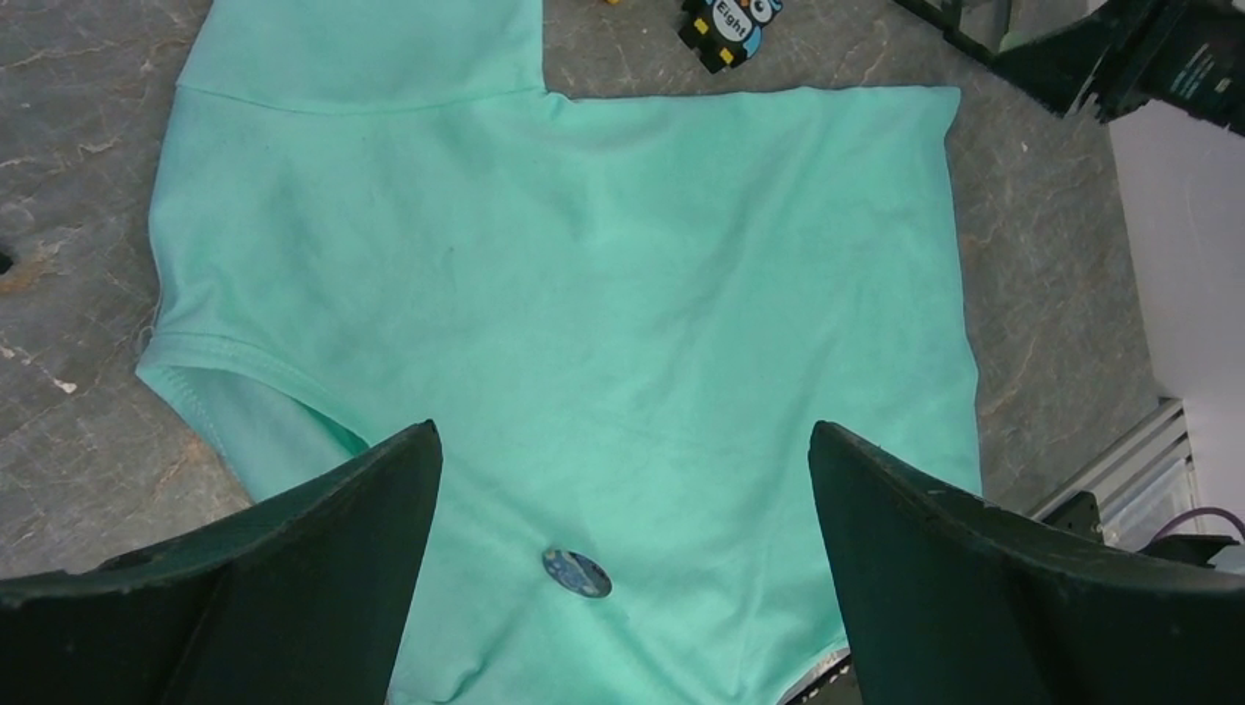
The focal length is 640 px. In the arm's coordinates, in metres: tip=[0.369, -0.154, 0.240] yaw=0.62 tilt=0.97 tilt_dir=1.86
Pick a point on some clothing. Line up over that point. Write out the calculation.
Clothing: at (620, 282)
Spot straight below the gripper: (454, 394)
Gap right in the image: about 0.102 m
Gap up in the image: about 0.067 m
Image right, in the arm's axes = (cos(yaw), sin(yaw)) = (cos(0.62), sin(0.62)) = (0.814, 0.581)
Image up, in the arm's axes = (-sin(yaw), cos(yaw)) = (-0.581, 0.814)
Move = gap right * image right + gap up * image up = 0.102 * (0.814, 0.581) + 0.067 * (-0.581, 0.814) = (0.044, 0.114) m
Target = tip + move = (0.369, -0.154) + (0.044, 0.114) = (0.413, -0.040) m
Length of the move = sqrt(0.044^2 + 0.114^2) = 0.122 m
Already lined up (within 0.02 m)? 0.122 >= 0.02, so no
